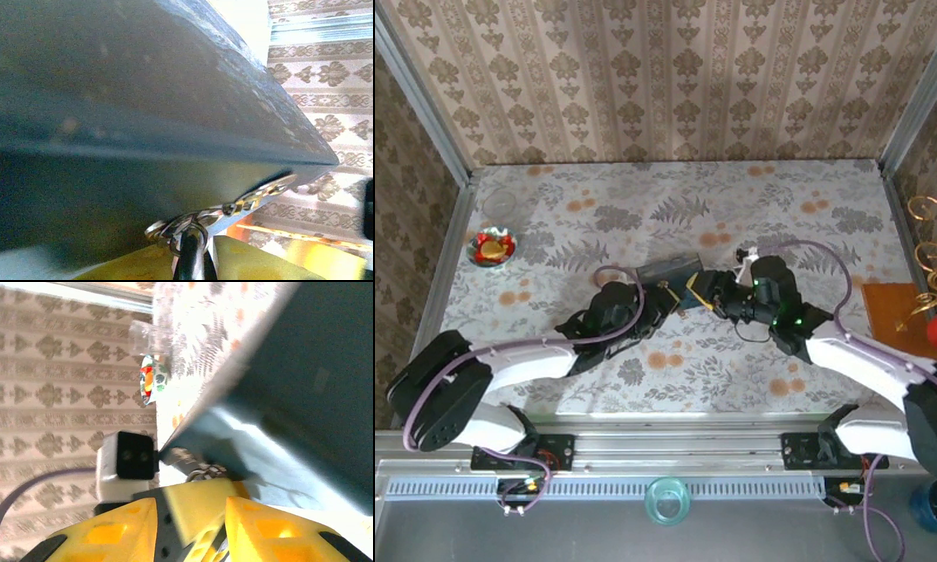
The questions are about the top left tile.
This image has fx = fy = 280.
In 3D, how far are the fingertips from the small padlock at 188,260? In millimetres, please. 29
